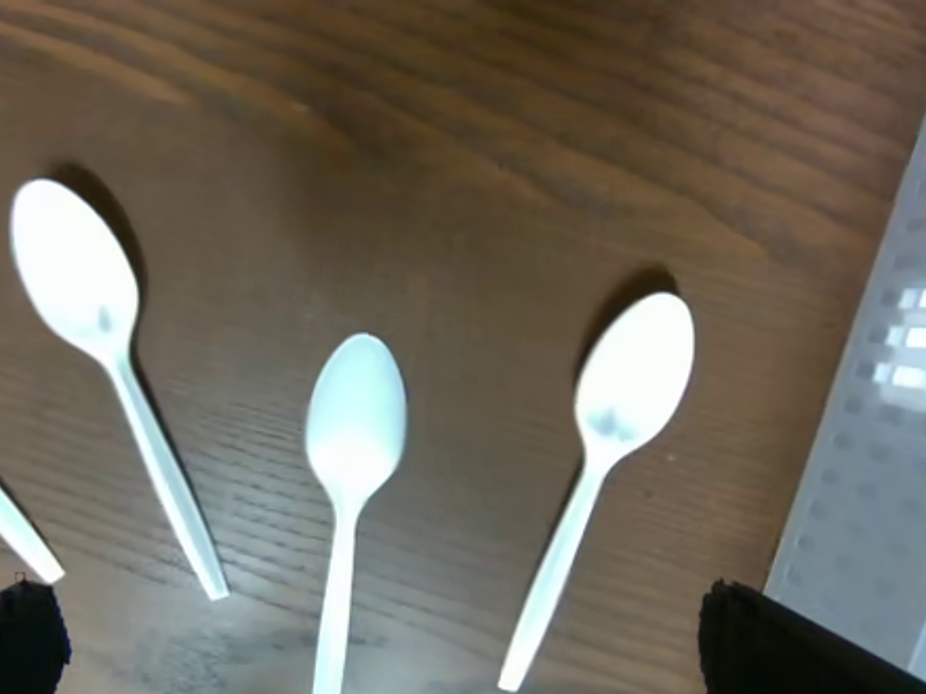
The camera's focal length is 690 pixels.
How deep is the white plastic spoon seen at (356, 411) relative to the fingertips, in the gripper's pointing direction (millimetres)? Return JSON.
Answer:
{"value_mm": 156}
